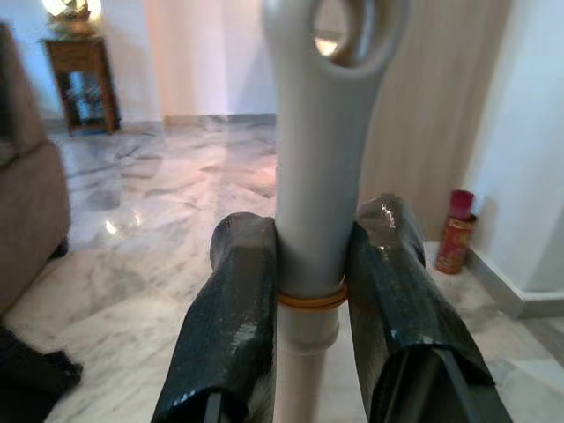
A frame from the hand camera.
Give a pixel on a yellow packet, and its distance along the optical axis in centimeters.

This photo doesn't show any yellow packet.

Do you have the grey broom handle in sight?

yes

